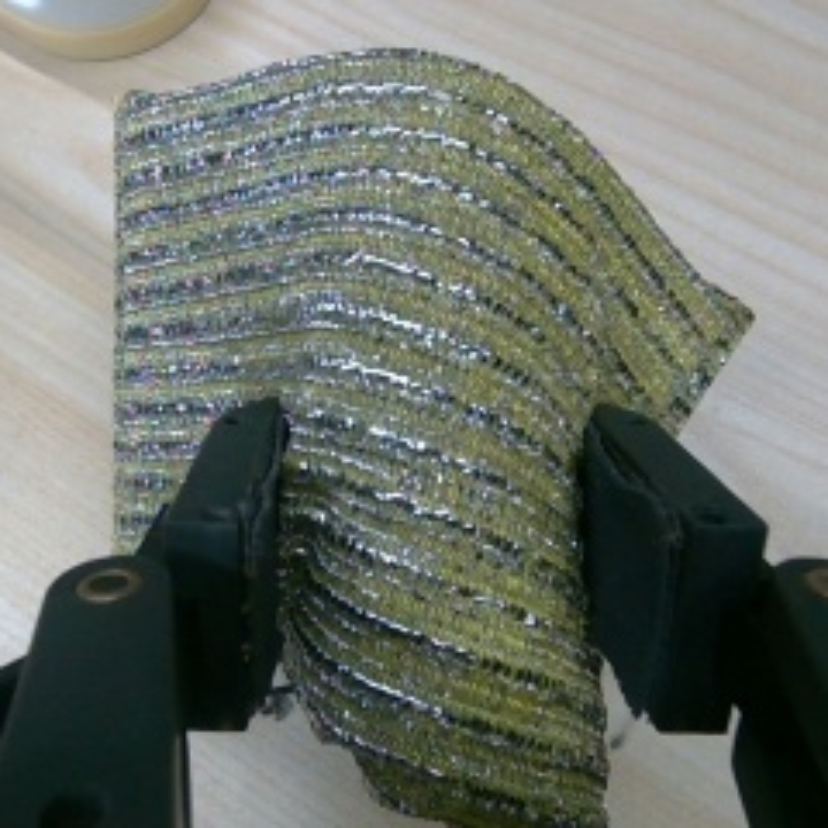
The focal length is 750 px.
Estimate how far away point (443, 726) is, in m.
0.080
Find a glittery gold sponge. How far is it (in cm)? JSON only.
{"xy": [401, 263], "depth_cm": 9.0}
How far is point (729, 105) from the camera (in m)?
0.185
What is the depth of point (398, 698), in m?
0.081
